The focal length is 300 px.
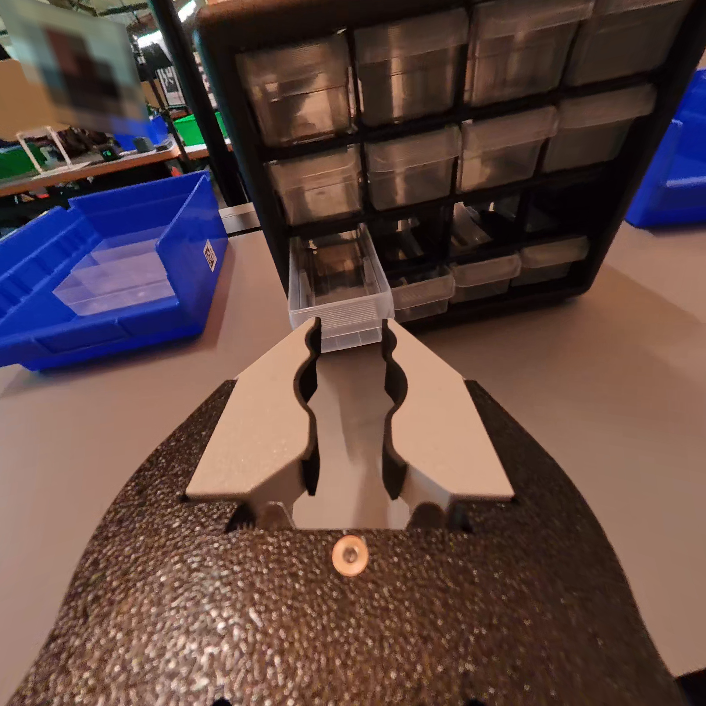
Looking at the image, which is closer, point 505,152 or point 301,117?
point 301,117

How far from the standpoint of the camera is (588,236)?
239mm

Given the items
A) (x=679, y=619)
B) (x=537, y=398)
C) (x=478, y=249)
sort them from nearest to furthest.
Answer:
(x=679, y=619)
(x=537, y=398)
(x=478, y=249)

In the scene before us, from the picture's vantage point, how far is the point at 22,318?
0.324 meters

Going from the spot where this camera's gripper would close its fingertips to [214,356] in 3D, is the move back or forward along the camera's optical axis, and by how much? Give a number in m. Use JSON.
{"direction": "forward", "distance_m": 0.144}

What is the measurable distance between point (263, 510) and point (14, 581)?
0.780ft

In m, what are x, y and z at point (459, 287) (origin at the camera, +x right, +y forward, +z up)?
(0.087, 0.241, 0.053)

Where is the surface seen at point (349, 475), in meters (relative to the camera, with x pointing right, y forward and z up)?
(-0.002, 0.192, -0.080)

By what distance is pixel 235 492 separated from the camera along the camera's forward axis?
6.3 cm

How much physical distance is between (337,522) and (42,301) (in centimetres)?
43.0

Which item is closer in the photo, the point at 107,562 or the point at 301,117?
the point at 107,562

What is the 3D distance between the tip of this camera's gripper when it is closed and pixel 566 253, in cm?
20.6

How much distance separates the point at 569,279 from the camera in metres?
0.266

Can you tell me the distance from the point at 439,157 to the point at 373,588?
209mm

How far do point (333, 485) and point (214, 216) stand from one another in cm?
42.9

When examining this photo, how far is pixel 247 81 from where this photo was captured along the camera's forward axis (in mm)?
149

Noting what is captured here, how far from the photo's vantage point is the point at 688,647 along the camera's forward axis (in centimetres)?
12.1

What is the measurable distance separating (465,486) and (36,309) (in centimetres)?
48.5

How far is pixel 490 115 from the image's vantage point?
0.175 meters

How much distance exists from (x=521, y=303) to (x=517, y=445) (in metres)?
0.232

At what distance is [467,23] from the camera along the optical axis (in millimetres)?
143

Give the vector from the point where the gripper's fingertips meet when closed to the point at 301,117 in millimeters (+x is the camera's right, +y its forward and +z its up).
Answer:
(-29, 12, 117)

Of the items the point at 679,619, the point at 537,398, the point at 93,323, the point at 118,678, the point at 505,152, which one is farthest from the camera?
the point at 93,323

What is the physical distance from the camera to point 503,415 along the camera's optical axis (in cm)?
8.3

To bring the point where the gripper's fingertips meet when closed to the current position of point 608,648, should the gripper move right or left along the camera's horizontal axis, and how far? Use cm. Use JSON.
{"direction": "right", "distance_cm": 3.6}

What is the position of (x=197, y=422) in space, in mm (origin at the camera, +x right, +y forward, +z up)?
(-42, 80, -19)

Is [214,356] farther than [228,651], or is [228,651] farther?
[214,356]
